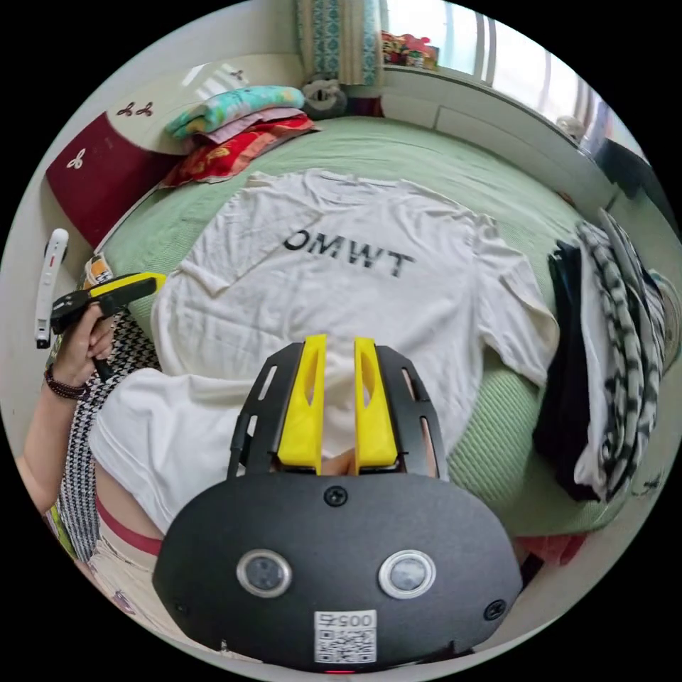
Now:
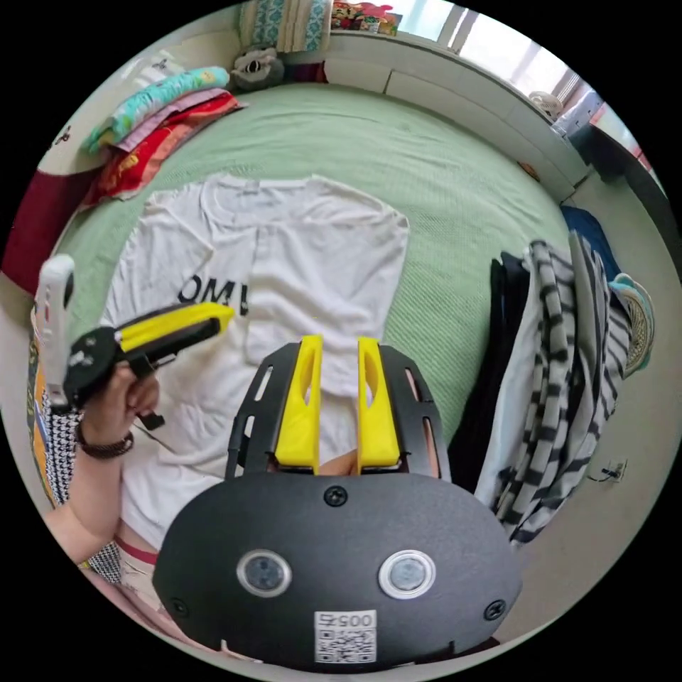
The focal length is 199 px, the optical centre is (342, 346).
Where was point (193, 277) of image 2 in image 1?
[301, 231]
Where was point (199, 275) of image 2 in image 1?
[307, 230]
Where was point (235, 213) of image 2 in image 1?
[339, 195]
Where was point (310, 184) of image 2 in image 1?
[400, 184]
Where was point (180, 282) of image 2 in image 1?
[287, 233]
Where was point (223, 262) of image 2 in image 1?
[332, 224]
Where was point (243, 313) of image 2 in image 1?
[352, 261]
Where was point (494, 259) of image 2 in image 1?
[549, 255]
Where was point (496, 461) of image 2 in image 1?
[597, 375]
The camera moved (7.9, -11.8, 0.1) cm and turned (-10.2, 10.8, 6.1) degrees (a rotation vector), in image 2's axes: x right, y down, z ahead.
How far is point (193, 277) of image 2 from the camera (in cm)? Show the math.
Match in image 1: (301, 231)
Lens distortion: too large to triangulate
Depth: about 22.6 cm
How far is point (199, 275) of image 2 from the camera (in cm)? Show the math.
Match in image 1: (307, 230)
Lens distortion: too large to triangulate
Depth: about 22.7 cm
